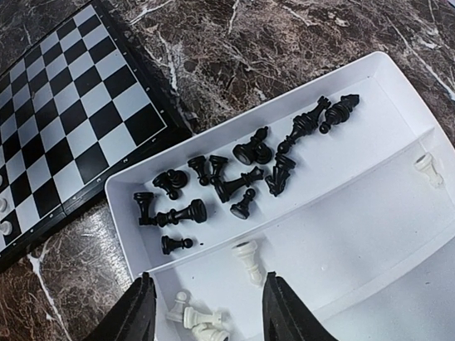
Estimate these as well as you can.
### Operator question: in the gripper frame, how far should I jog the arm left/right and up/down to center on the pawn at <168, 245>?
The gripper should go 3.2 cm left and 7.6 cm down.

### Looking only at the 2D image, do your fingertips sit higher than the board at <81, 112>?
No.

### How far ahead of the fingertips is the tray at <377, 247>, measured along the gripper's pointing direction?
7.3 cm forward.

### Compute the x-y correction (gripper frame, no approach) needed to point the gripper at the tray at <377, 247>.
In the gripper's own frame, pointing the fingers straight at the tray at <377, 247> calls for a shift of 13.2 cm right and 6.5 cm down.

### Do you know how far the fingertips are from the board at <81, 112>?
Estimated at 24.4 cm.

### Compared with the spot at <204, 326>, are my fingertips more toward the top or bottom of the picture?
The fingertips are closer to the top edge than the spot at <204, 326>.

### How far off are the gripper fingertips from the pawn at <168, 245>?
Around 12.8 cm to the pawn at <168, 245>.

